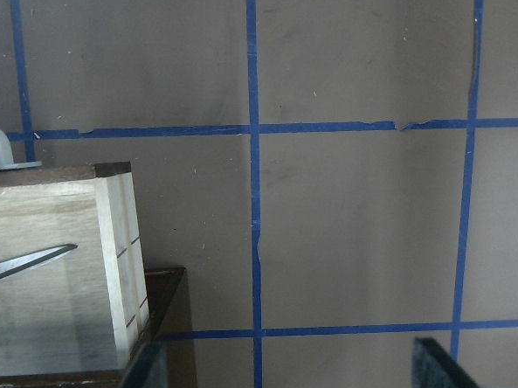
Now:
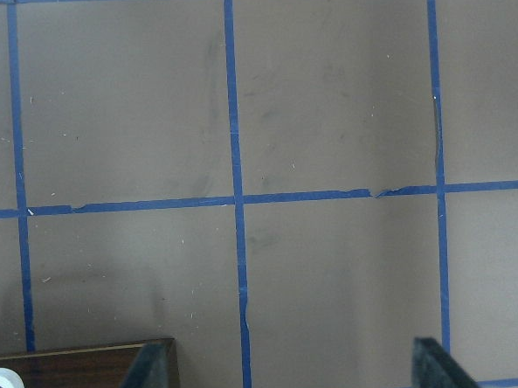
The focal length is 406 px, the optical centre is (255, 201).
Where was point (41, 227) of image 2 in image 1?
[48, 152]
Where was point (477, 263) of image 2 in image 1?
[501, 204]
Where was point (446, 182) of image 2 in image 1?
[478, 116]
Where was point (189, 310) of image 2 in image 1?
[201, 241]
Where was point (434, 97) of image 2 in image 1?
[475, 20]
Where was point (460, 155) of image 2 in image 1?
[497, 86]
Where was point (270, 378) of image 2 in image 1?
[280, 310]
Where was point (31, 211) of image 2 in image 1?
[37, 135]
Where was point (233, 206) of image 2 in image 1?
[248, 136]
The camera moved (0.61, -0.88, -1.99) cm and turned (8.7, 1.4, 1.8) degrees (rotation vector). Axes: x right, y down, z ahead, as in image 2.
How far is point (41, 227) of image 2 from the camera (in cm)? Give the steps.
Same point in image 1: (48, 152)
Lens distortion: small
With the camera's turn undone = (48, 152) rotated by (-8.7, -1.4, -1.8) degrees = (36, 220)
Parallax in y = 220 - 227 = -7 px, too small to triangulate
Depth by eye: about 45.8 cm
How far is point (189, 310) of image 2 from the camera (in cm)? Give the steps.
Same point in image 1: (201, 241)
Lens distortion: small
With the camera's turn undone = (201, 241) rotated by (-8.7, -1.4, -1.8) degrees = (192, 307)
Parallax in x = 192 - 189 = 3 px, too small to triangulate
Depth by eye: about 46.8 cm
